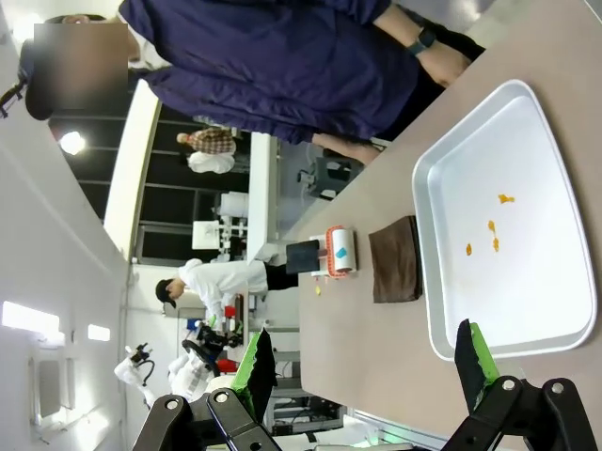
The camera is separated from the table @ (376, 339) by 28 in.
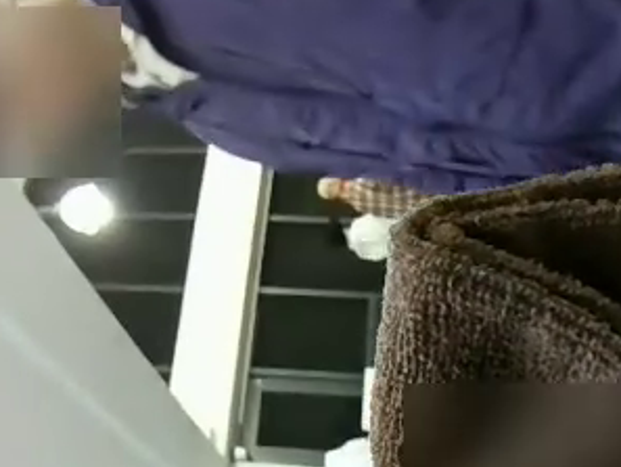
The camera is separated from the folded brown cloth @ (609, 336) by 4 in.
